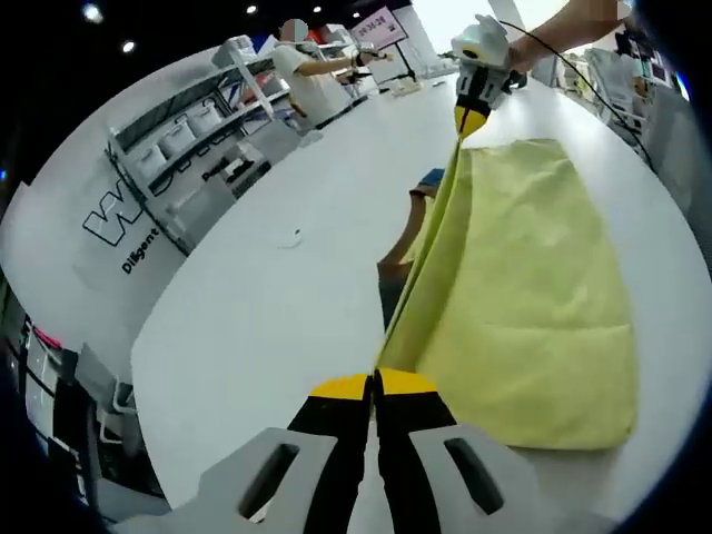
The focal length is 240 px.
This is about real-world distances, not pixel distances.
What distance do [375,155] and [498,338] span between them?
44.1cm

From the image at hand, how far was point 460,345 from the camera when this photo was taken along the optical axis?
0.14m

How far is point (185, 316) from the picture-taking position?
377mm

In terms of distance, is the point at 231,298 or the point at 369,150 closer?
the point at 231,298

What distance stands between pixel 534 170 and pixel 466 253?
16.9 centimetres

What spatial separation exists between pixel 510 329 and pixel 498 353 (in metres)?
0.02

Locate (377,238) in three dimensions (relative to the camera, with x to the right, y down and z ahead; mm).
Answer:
(18, -31, 265)

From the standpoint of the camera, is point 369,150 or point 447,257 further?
point 369,150

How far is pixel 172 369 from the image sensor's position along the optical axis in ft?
0.91

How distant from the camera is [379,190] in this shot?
0.34 meters

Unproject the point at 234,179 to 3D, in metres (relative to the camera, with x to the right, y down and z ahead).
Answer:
(-1.215, -0.827, 1.910)

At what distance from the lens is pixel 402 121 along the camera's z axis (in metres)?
0.59

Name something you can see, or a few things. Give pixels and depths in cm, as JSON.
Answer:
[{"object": "white round table", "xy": [256, 324], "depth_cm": 25.7}, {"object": "pale yellow fabric garment", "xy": [523, 300], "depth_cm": 13.9}]

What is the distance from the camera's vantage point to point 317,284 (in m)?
0.26

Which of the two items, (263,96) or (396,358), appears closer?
(396,358)

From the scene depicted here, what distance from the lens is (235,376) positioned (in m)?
0.21

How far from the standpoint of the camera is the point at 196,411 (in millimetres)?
199

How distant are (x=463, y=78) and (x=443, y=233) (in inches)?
10.74
